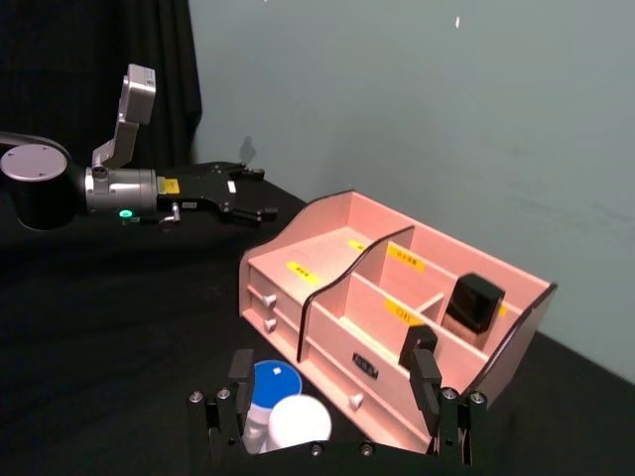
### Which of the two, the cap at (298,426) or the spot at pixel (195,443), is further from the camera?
The cap at (298,426)

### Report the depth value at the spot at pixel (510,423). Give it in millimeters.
Around 395 millimeters

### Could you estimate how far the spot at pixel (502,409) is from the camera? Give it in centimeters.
Around 41.0 centimeters

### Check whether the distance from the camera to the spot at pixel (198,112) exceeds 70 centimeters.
Yes

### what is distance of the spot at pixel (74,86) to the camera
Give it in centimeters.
Around 87.7 centimeters

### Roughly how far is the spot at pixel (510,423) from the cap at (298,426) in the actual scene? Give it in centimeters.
Around 29.2 centimeters

